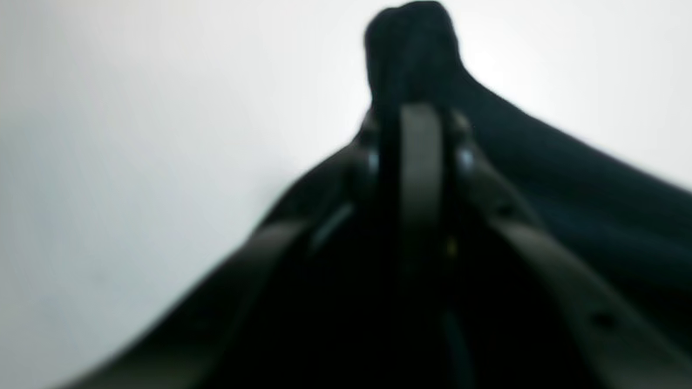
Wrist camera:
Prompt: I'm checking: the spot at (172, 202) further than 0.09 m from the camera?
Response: Yes.

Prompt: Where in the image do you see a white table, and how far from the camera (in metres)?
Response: (96, 66), 0.208 m

